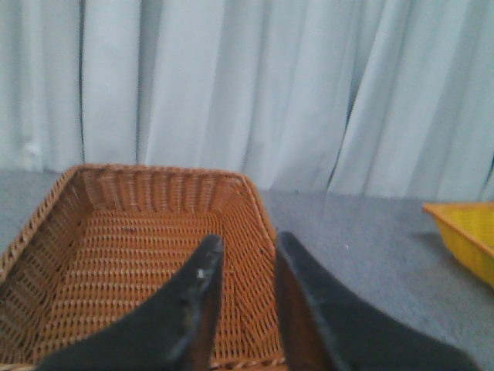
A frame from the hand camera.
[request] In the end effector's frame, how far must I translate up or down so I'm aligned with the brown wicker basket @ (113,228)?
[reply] Go 15.9 cm down.
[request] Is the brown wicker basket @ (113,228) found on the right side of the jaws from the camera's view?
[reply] no
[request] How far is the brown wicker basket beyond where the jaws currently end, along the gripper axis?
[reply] The brown wicker basket: 31.8 cm.
